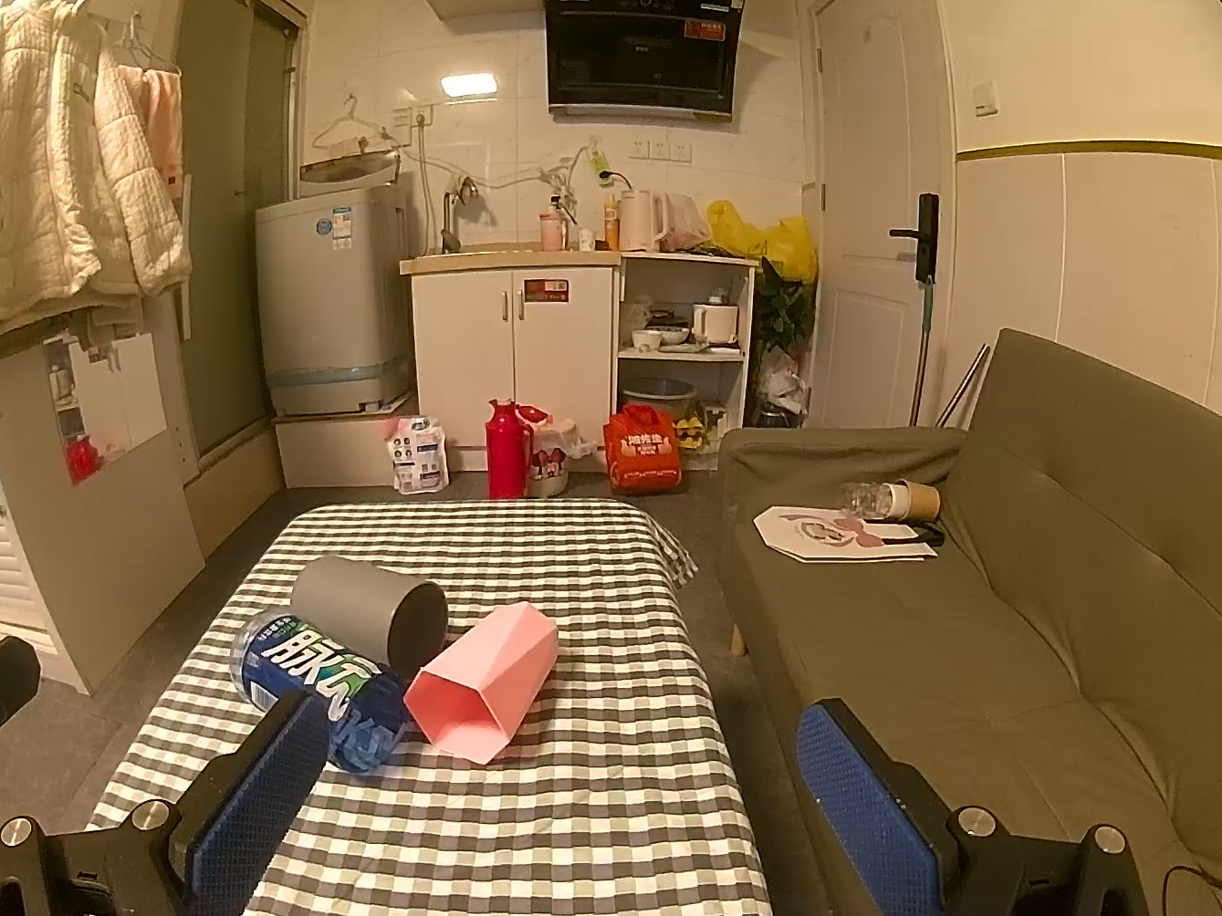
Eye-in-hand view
<question>To grasp the pink hexagonal cup, what opening width is needed (millimetres)?</question>
<answer>60</answer>
<question>Give the true size of the pink hexagonal cup along its longest axis. Answer in millimetres.</question>
<answer>108</answer>
<question>Distance, the blue-labelled bottle located at (280, 652) to the pink hexagonal cup located at (447, 705) (millimetres)?</question>
<answer>106</answer>
